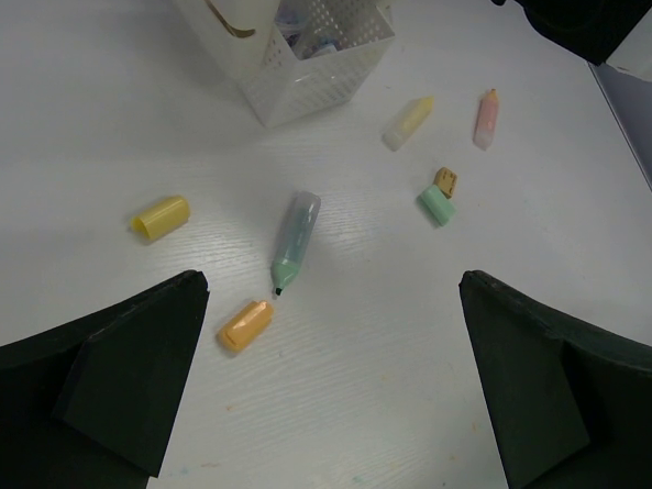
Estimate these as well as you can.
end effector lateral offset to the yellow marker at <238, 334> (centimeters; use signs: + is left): +8.1
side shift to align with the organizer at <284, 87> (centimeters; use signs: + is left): +5.0
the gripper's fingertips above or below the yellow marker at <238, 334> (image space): above
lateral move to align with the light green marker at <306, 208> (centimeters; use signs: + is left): +3.4
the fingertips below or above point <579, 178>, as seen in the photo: below
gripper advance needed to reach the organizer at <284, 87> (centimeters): 24.9
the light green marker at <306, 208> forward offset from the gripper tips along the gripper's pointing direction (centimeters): 19.2
